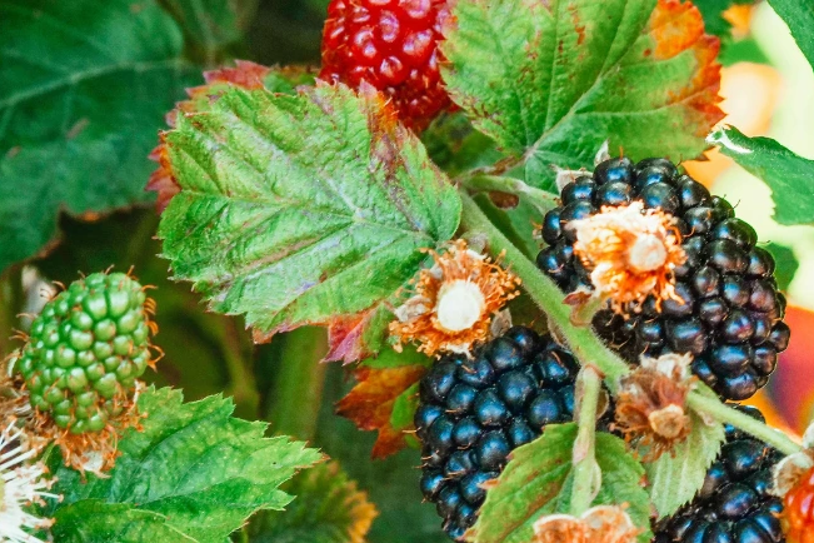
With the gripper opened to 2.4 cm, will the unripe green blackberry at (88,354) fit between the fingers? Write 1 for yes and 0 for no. 1
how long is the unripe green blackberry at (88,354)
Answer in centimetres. Roughly 1.6 cm.
